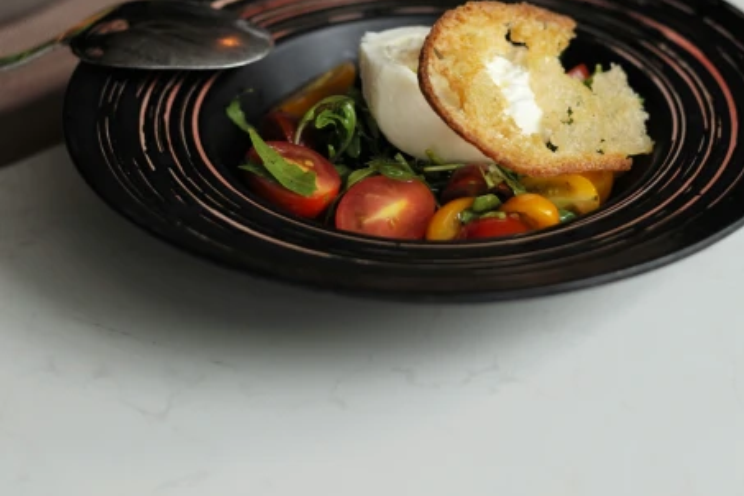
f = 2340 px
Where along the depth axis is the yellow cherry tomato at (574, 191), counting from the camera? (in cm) About 84.3 cm from the camera.
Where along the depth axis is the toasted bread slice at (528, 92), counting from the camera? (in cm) About 86.0 cm from the camera.
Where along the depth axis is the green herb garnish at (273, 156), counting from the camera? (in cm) About 84.2 cm from the camera.
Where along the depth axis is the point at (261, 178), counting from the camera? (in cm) About 84.3 cm from the camera.
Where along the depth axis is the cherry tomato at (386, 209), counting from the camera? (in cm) About 82.5 cm from the camera.
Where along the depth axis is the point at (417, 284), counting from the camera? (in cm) About 75.4 cm from the camera.
